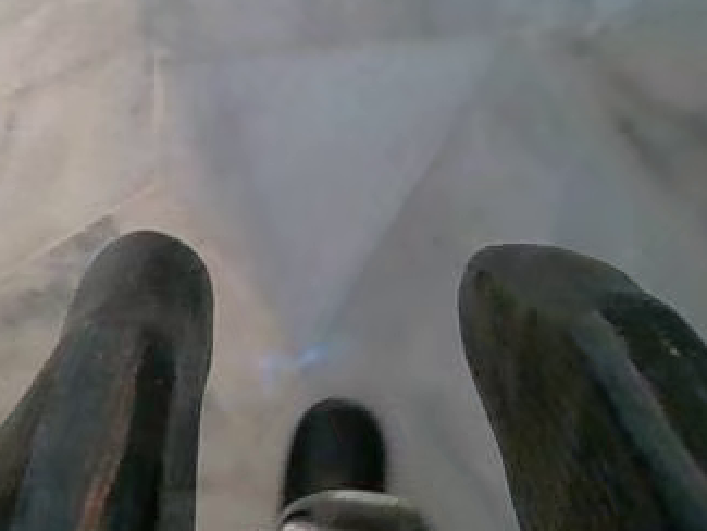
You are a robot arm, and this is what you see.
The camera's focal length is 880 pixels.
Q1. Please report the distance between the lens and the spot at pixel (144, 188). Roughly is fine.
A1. 64 cm

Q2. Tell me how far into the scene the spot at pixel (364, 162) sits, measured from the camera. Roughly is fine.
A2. 65 cm

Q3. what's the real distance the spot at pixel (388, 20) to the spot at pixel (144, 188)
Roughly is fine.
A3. 22 cm

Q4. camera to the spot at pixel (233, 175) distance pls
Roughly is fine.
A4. 64 cm

